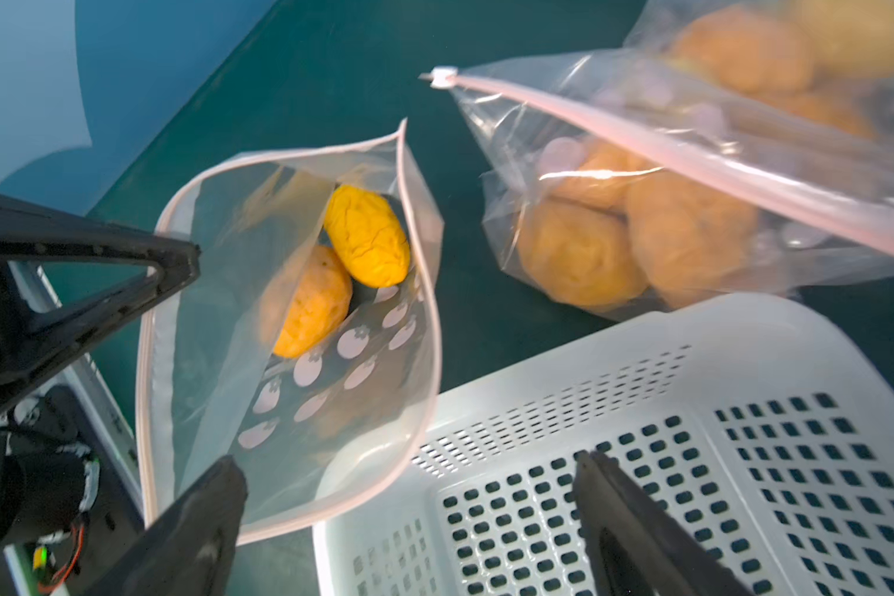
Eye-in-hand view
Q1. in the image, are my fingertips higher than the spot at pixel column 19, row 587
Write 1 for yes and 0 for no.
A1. 1

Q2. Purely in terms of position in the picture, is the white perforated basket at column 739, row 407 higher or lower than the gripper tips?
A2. higher

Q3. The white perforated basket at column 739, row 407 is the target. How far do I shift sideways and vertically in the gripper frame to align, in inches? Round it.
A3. 8 in to the right, 4 in down

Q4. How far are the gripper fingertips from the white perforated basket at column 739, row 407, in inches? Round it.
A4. approximately 10 in

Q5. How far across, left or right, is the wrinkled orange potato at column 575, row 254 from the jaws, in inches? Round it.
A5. 4 in to the right

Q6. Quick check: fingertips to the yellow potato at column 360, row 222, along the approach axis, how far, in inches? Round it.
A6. approximately 8 in

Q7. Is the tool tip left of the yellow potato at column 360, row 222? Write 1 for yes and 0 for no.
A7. 0

